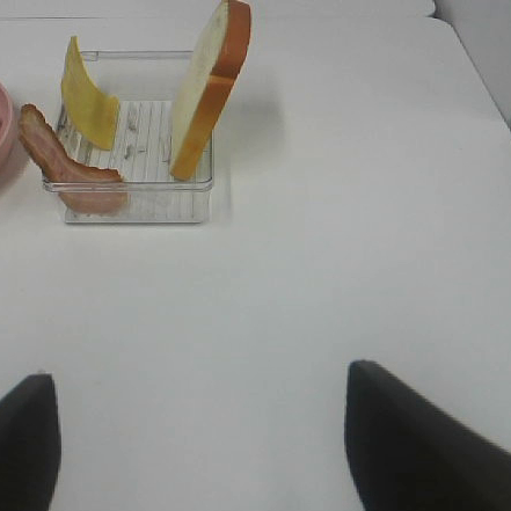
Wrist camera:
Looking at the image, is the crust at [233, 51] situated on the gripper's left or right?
Confirmed: right.
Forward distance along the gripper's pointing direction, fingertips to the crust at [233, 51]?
31.9 centimeters more.
